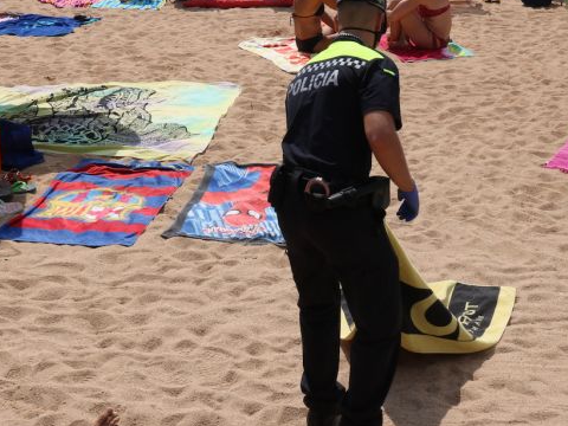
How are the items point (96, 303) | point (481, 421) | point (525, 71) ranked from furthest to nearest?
point (525, 71) > point (96, 303) > point (481, 421)

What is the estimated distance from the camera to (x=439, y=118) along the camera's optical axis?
317 inches

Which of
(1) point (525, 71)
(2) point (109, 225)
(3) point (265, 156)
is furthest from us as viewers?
(1) point (525, 71)

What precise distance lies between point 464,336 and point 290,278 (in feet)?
3.92

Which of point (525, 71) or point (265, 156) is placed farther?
point (525, 71)

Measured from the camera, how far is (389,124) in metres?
3.24

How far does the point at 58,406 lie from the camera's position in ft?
13.2

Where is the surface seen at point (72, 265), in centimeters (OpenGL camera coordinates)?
(-116, -29, -545)

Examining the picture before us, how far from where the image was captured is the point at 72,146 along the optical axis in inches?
289

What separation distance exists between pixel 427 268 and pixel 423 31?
16.8 ft

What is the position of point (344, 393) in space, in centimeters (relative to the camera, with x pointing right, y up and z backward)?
(24, -70, -383)

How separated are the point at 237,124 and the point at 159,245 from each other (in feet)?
7.70

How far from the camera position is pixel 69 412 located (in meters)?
3.96

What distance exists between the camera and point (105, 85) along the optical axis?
8795mm

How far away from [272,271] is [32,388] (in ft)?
5.32

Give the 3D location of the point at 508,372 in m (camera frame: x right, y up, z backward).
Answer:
(0.97, -0.69, -4.25)

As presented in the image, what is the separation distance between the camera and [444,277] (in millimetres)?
5236

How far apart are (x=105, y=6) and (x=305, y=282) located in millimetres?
9658

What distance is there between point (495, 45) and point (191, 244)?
571 centimetres

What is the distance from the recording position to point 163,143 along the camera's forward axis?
24.3 ft

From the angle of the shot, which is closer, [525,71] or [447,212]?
[447,212]

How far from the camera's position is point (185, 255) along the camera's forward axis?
5.59 metres

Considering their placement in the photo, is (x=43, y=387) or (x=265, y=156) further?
(x=265, y=156)
